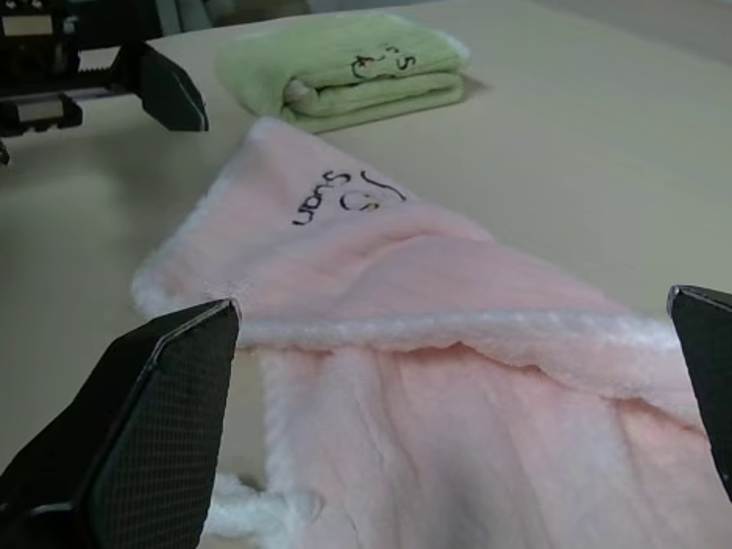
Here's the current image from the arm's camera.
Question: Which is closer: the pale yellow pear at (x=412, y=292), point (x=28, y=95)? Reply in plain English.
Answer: I can't find the pale yellow pear in this picture.

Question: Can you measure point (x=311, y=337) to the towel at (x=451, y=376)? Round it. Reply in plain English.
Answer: Close to 5cm.

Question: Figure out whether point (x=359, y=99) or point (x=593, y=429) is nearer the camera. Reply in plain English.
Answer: That's point (x=593, y=429).

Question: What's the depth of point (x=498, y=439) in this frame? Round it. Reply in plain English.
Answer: Maybe 19cm.

